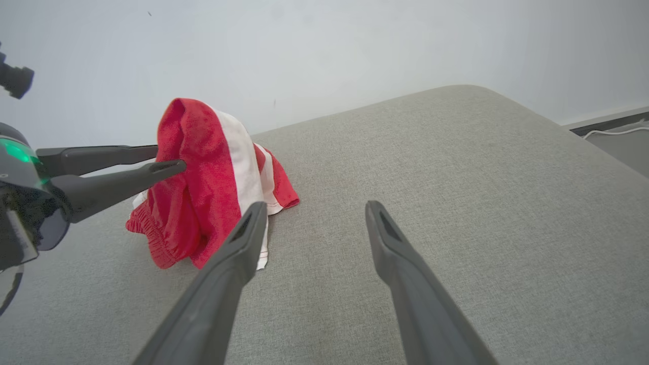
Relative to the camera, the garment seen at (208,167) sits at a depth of 224 mm.
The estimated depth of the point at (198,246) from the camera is 254 mm.
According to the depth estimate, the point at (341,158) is 350 mm from the camera.
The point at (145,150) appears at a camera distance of 219 mm.
